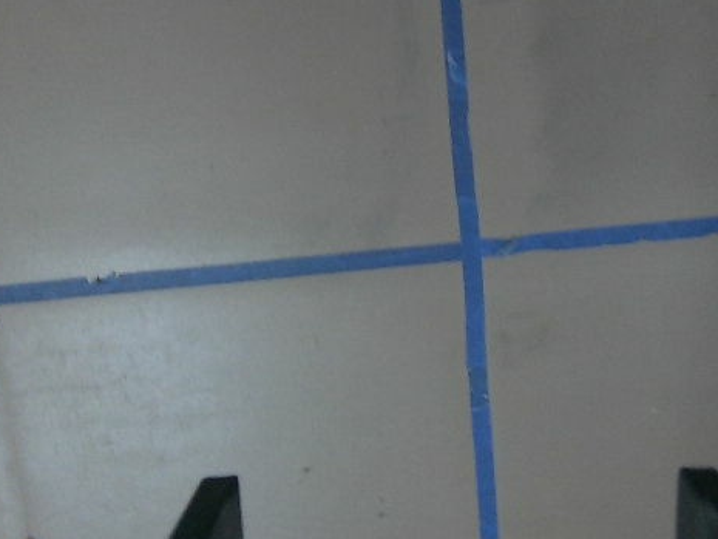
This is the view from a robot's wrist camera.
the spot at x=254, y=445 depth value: 38.4 cm.
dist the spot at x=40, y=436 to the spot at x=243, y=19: 23.6 cm.
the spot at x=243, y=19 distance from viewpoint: 33.5 cm.
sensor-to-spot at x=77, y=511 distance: 39.5 cm.
